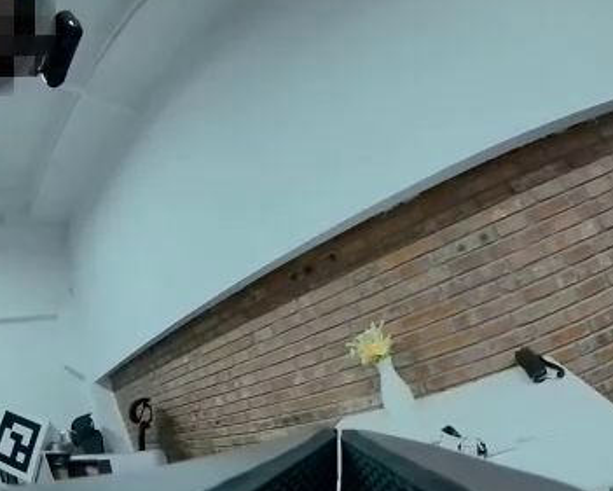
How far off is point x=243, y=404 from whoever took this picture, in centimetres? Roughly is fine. Around 114 centimetres.
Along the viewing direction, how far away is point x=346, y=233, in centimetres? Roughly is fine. Around 99 centimetres.
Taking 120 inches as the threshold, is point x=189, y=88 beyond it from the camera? No.
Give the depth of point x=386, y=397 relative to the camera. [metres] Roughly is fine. Around 0.72 metres.
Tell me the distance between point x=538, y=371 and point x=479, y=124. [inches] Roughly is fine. Around 29 inches.
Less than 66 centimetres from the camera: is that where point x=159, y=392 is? No.
